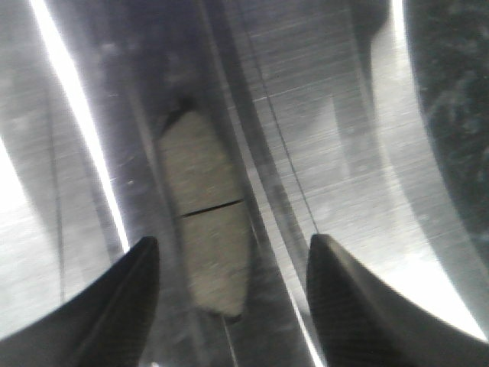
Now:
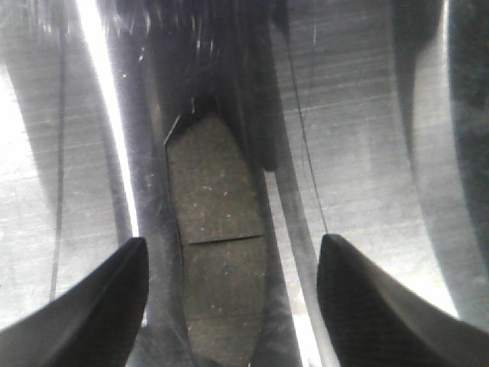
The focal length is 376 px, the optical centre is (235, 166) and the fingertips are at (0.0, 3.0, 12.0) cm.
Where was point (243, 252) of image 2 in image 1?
[228, 217]
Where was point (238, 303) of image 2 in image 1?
[228, 258]
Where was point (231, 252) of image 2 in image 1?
[217, 218]
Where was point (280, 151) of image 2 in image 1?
[253, 131]
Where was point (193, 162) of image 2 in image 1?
[179, 148]
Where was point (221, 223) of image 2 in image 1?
[206, 194]
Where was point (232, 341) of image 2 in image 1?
[226, 292]
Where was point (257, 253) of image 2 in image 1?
[240, 216]
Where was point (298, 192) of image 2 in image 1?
[271, 163]
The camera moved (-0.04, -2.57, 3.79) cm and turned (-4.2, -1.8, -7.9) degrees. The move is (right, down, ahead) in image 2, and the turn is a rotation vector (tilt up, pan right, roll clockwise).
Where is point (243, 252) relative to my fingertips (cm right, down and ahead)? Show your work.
Match in image 1: (228, 217)
Lens distortion: small
Corrected for the turn = (228, 217) rotated by (4.2, 1.8, 7.9) degrees = (235, 189)
Disparity in y = 189 - 252 = -63 px
Pixels from centre = 189 - 166 = 23 px
Depth = (focal length * move down - pixels from centre * move ahead) / disparity = (376 * (-2.57) - 23 * 3.79) / (-63) = (-966.32 - 87.17) / (-63) = -1053.49 / (-63) = 16.7 cm
Right of the camera = (x - centre x) * depth / focal length = (243 - 235) * 16.7 / 376 = 0.4 cm
Down from the camera = (y - centre y) * depth / focal length = (252 - 166) * 16.7 / 376 = 3.8 cm
Offset = (right, down, depth) - fingertips = (0.4, 3.8, 16.7) - (0.0, 3.0, 12.0) = (0.4, 0.8, 4.7) cm
Is that point where the fingertips would close? no
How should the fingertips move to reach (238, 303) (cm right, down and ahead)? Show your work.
Match in image 1: (228, 258)
Lens distortion: small
Corrected for the turn = (228, 258) rotated by (4.2, 1.8, 7.9) degrees = (229, 228)
Disparity in y = 228 - 303 = -75 px
Pixels from centre = 228 - 166 = 62 px
Depth = (focal length * move down - pixels from centre * move ahead) / disparity = (376 * (-2.57) - 62 * 3.79) / (-75) = (-966.32 - 234.98) / (-75) = -1201.3 / (-75) = 16.0 cm
Right of the camera = (x - centre x) * depth / focal length = (238 - 235) * 16.0 / 376 = 0.1 cm
Down from the camera = (y - centre y) * depth / focal length = (303 - 166) * 16.0 / 376 = 5.8 cm
Offset = (right, down, depth) - fingertips = (0.1, 5.8, 16.0) - (0.0, 3.0, 12.0) = (0.1, 2.8, 4.0) cm
Is that point where the fingertips would close? no
